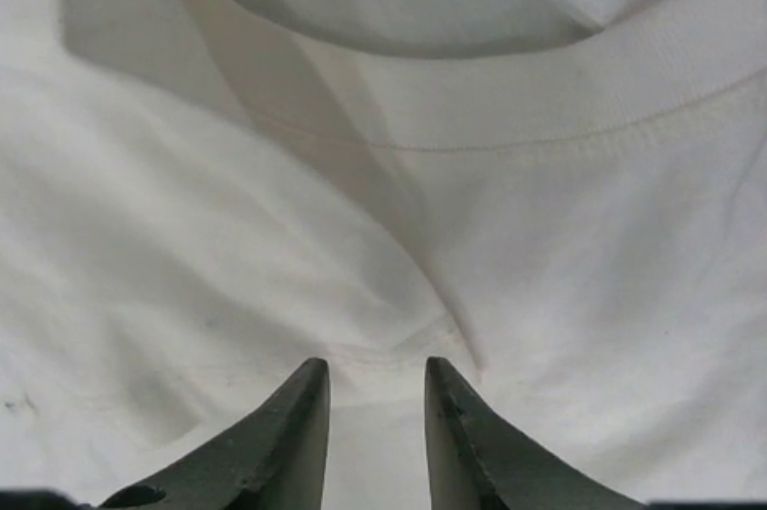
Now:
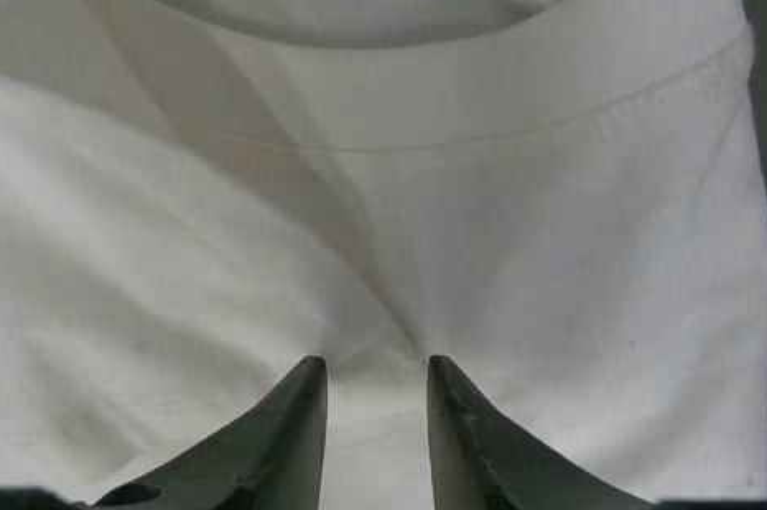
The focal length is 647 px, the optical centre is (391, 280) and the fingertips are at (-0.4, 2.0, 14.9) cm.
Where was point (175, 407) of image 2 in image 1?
[237, 379]
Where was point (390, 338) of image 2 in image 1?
[441, 322]
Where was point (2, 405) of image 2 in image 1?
[81, 372]
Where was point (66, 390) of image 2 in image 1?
[139, 362]
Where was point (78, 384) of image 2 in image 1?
[150, 356]
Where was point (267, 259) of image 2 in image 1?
[334, 245]
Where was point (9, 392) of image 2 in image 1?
[88, 360]
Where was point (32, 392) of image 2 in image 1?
[109, 361]
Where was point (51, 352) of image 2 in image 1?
[129, 326]
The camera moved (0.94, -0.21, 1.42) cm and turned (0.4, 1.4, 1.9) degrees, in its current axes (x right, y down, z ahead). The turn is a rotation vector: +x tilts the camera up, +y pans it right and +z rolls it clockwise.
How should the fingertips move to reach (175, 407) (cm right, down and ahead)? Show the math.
Match in image 1: (237, 379)
Lens distortion: small
Corrected for the turn = (237, 379) rotated by (-0.4, -1.4, -1.9) degrees = (223, 390)
Disparity in x = 223 - 175 = 48 px
Pixels from centre = 223 - 391 = -168 px
Depth = (focal length * move right - pixels from centre * move ahead) / disparity = (647 * 0.94 - (-168) * 1.42) / 48 = (608.18 - (-238.56)) / 48 = 846.74 / 48 = 17.6 cm
Right of the camera = (x - centre x) * depth / focal length = (175 - 391) * 17.6 / 647 = -5.9 cm
Down from the camera = (y - centre y) * depth / focal length = (407 - 280) * 17.6 / 647 = 3.5 cm
Offset = (right, down, depth) - fingertips = (-5.9, 3.5, 17.6) - (-0.4, 2.0, 14.9) = (-5.5, 1.5, 2.7) cm
Between the fingers? no
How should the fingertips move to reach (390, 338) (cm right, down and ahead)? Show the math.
Match in image 1: (441, 322)
Lens distortion: small
Corrected for the turn = (441, 322) rotated by (-0.4, -1.4, -1.9) degrees = (427, 325)
Disparity in x = 427 - 390 = 37 px
Pixels from centre = 427 - 391 = 36 px
Depth = (focal length * move right - pixels from centre * move ahead) / disparity = (647 * 0.94 - 36 * 1.42) / 37 = (608.18 - 51.12) / 37 = 557.06 / 37 = 15.1 cm
Right of the camera = (x - centre x) * depth / focal length = (390 - 391) * 15.1 / 647 = 0.0 cm
Down from the camera = (y - centre y) * depth / focal length = (338 - 280) * 15.1 / 647 = 1.4 cm
Offset = (right, down, depth) - fingertips = (0.0, 1.4, 15.1) - (-0.4, 2.0, 14.9) = (0.4, -0.6, 0.2) cm
Between the fingers? maybe
